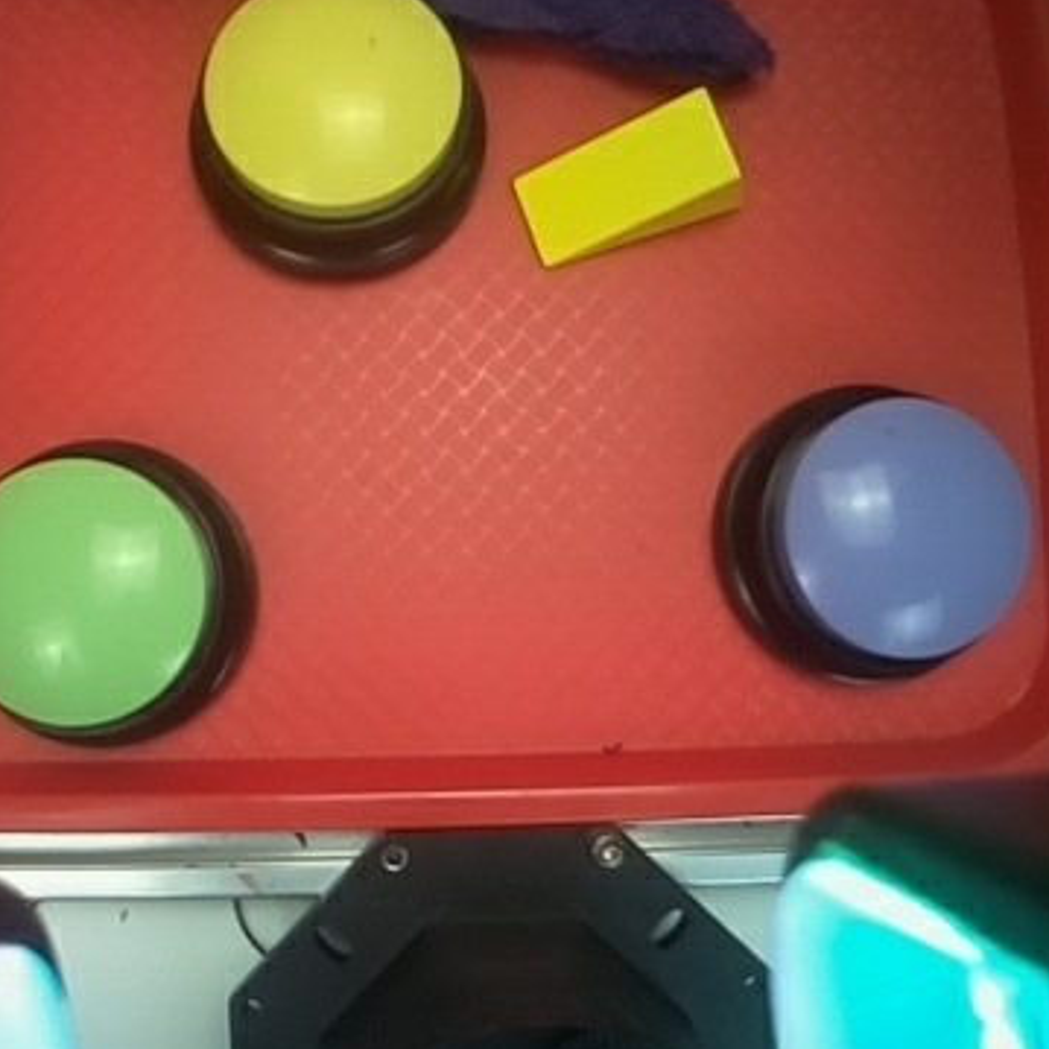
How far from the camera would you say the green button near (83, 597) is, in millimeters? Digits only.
243

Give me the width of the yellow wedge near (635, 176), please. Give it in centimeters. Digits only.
3

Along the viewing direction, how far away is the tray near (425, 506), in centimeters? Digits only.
28

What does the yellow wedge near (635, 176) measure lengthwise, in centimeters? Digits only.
6

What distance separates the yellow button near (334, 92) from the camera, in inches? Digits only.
10

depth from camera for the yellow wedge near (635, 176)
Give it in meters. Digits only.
0.28

